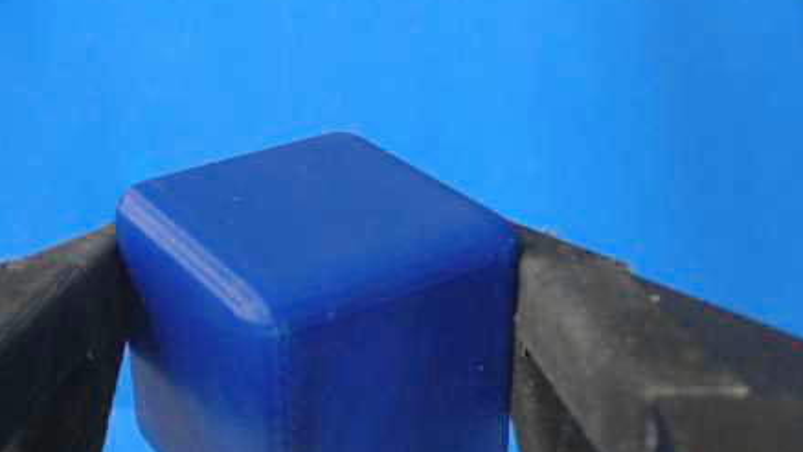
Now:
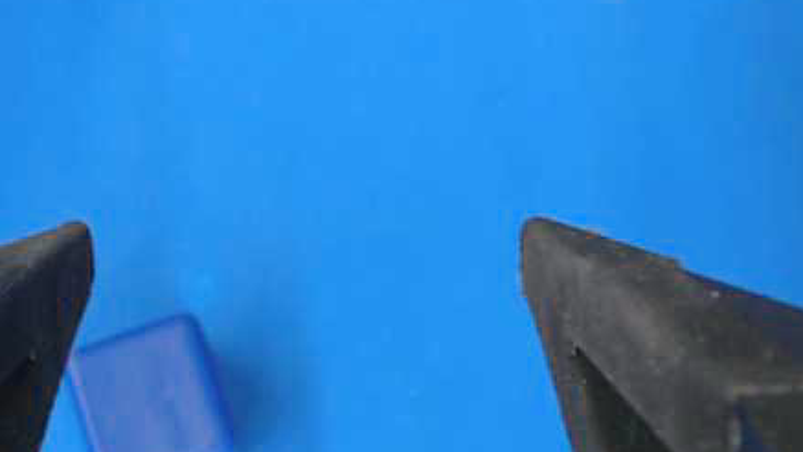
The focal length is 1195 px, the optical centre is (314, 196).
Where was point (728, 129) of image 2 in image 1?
[605, 38]
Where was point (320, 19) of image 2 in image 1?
out of view
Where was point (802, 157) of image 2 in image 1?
[668, 66]
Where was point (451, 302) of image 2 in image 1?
hidden
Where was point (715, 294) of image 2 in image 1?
on the gripper
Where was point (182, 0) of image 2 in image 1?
out of view
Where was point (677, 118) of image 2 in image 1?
[560, 26]
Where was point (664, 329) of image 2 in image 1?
on the gripper
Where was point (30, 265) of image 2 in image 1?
on the gripper
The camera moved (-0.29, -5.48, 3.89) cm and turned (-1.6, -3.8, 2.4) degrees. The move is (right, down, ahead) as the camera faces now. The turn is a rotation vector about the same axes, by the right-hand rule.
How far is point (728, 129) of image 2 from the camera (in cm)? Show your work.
Match in image 1: (605, 38)
Lens distortion: small
With the camera's turn undone = (605, 38) rotated by (1.6, 3.8, -2.4) degrees = (684, -13)
Shift in y = -13 - 129 = -142 px
Pixels from centre = -13 - 196 = -209 px
Depth = (focal length × move down - pixels from centre × move ahead) / shift = (1195 × (-5.48) - (-209) × 3.89) / (-142) = (-6548.6 - (-813.01)) / (-142) = -5735.59 / (-142) = 40.4 cm
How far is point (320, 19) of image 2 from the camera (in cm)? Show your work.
Match in image 1: out of view, so can't triangulate
Depth ≈ 40.5 cm
